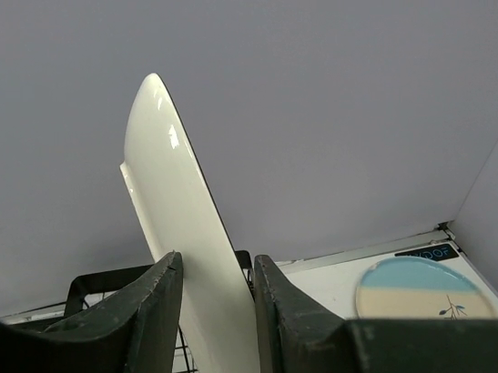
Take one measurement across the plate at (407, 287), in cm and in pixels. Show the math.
True size ≈ 19.3 cm
Edge pixels: (357, 286), (478, 289)
Size in pixels = √((478 − 357)² + (289 − 286)²) = 121 px
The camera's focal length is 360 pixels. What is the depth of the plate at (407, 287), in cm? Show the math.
Depth = focal length × true size / size in pixels = 360 × 19.3 / 121 = 57.4 cm
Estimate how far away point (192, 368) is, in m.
0.514
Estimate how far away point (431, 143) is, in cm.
54.8
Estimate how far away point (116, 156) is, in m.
0.456
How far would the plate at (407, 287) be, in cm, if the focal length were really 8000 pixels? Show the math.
Depth = focal length × true size / size in pixels = 8000 × 19.3 / 121 = 1276.0 cm
